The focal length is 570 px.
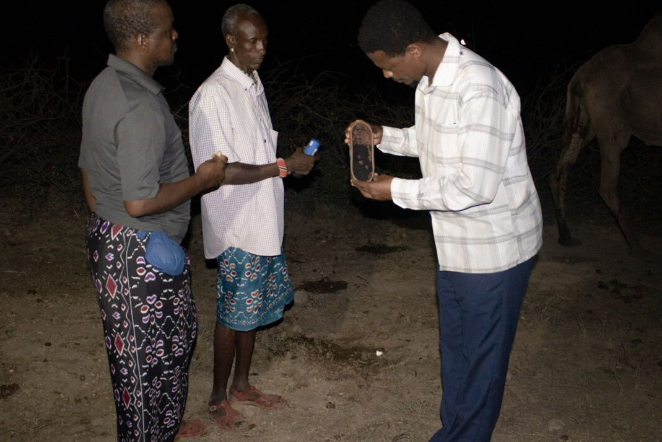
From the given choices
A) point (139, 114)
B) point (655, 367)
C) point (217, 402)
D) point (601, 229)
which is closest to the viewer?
point (139, 114)

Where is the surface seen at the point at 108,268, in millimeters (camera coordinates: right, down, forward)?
(-797, 168, 2023)

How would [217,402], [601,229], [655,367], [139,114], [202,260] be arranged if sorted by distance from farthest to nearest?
1. [601,229]
2. [202,260]
3. [655,367]
4. [217,402]
5. [139,114]

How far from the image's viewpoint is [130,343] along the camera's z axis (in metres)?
2.09

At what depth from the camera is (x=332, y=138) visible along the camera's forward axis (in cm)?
685

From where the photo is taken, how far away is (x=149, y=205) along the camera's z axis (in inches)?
75.5

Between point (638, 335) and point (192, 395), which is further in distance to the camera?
point (638, 335)

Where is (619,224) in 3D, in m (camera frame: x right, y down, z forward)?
(2.82, 0.03, 5.56)

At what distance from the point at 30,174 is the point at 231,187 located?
4.67m

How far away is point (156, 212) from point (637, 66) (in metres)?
5.24

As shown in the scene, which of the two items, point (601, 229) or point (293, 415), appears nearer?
point (293, 415)

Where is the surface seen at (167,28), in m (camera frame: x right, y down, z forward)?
(-0.59, -0.69, 2.04)

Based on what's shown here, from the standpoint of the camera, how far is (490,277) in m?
2.12

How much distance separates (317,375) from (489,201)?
6.11ft

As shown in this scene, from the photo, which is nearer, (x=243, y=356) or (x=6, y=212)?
(x=243, y=356)

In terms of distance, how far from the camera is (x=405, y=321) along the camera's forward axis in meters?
4.09

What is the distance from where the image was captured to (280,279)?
2.94 meters

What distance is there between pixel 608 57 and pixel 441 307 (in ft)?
14.2

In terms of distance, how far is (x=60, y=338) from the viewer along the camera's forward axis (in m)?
3.72

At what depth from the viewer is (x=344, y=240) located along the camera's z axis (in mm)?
5948

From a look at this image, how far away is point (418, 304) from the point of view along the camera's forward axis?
4.35 metres

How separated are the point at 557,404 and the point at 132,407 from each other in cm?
226

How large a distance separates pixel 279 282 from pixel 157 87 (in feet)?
4.16
